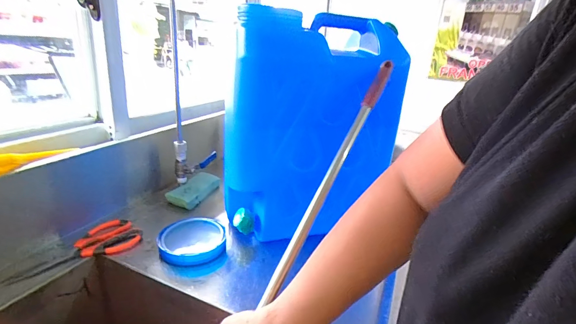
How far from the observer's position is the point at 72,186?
0.587 metres

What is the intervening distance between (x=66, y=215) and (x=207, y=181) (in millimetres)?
314

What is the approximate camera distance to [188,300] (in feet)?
1.614

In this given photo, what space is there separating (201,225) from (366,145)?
363 millimetres

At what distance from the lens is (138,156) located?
28.20 inches

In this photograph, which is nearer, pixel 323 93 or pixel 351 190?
pixel 323 93

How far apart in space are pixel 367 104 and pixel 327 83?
0.090m

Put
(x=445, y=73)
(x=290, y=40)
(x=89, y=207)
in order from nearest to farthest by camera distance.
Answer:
(x=290, y=40), (x=89, y=207), (x=445, y=73)

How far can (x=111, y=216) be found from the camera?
2.171ft

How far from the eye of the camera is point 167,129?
77.6 centimetres

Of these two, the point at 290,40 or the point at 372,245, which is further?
the point at 290,40

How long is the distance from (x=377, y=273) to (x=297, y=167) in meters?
0.286

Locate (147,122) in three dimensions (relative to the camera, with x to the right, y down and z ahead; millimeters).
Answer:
(-340, -95, 768)

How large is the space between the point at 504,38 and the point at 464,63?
0.658ft

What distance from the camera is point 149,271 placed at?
53.4 cm

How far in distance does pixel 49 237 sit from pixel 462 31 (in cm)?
192.9

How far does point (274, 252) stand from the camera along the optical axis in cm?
60.3

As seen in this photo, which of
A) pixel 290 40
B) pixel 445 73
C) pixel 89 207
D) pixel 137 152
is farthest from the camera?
pixel 445 73

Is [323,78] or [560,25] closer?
[560,25]

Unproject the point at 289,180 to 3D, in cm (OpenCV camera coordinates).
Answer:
(0.3, 3.3, 58.0)

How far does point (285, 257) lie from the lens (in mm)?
392

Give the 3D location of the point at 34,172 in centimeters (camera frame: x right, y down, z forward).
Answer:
(-41.6, 1.7, 52.0)

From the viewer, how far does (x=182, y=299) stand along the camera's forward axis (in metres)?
0.498
